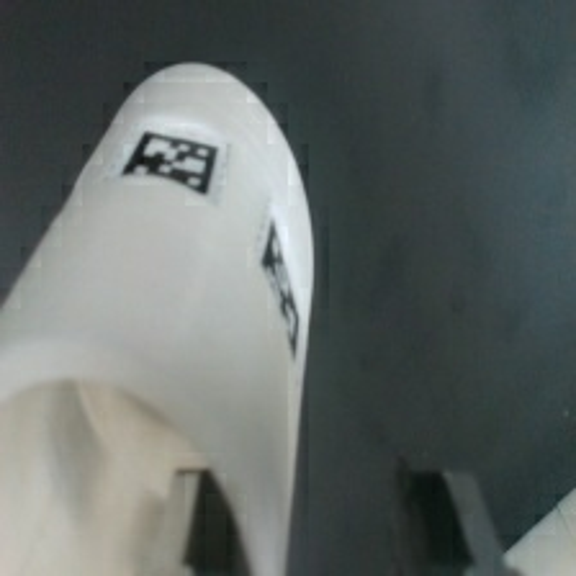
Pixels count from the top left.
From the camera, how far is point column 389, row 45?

0.150 metres from the camera.

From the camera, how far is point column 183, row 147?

0.107 metres from the camera.

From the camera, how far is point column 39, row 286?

0.081 metres from the camera.

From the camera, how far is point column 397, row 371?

0.177 metres from the camera.

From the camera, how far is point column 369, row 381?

0.177 metres from the camera.

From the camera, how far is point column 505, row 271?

0.168 metres from the camera.

